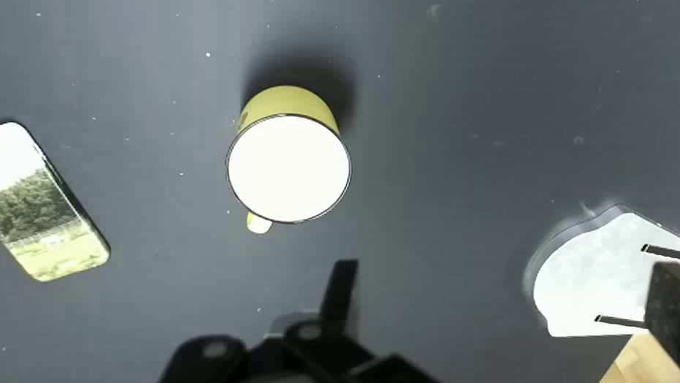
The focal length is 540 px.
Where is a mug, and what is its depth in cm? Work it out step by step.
Position in the image: (289, 164)
Edges: (260, 91), (307, 220)
Size in the image = √((307 − 260)² + (220 − 91)²) = 137 px
Real size ≈ 11.5 cm
Distance from the camera = focal length × real size ÷ size in the image = 540 × 11.5 ÷ 137 = 45.3 cm
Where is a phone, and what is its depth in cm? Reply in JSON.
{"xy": [32, 200], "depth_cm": 47.1}
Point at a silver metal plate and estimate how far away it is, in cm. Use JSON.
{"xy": [586, 289], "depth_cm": 64.7}
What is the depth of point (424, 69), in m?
0.48
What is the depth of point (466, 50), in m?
0.48
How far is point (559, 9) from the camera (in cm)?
48.2
